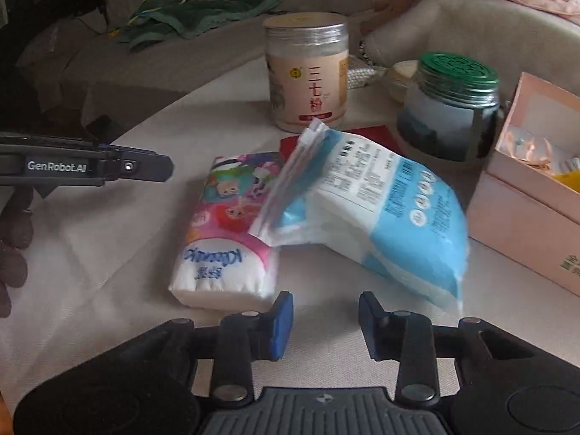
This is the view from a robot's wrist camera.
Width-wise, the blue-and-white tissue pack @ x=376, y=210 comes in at 6.6 cm.
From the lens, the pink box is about 14.1 cm away.
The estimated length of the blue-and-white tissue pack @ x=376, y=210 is 11.1 cm.
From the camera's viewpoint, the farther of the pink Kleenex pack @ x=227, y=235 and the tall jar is the tall jar.
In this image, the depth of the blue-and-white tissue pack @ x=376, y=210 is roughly 15.1 cm.
